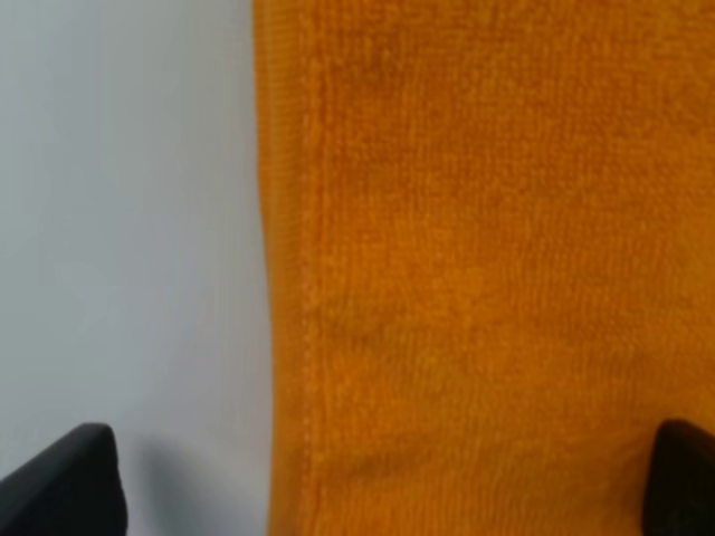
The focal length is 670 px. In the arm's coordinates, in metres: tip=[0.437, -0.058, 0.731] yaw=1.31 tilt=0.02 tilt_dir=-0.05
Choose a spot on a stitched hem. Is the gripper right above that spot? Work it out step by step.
Stitched hem: at (293, 336)
Going straight down, the gripper lands at: (381, 445)
Error right in the image ≈ -0.015 m
Error up in the image ≈ 0.021 m
Image right, in the arm's axes = (cos(yaw), sin(yaw)) = (cos(1.31), sin(1.31)) = (0.258, 0.966)
Image up, in the arm's axes = (-sin(yaw), cos(yaw)) = (-0.966, 0.258)
Move = error right × image right + error up × image up = -0.015 × (0.258, 0.966) + 0.021 × (-0.966, 0.258) = (-0.024, -0.009) m
Goal = tip + move = (0.437, -0.058) + (-0.024, -0.009) = (0.413, -0.067) m
Length of the move = √((-0.024)² + (-0.009)²) = 0.026 m
Lined up (within 0.02 m)? 0.026 ≥ 0.02, so no
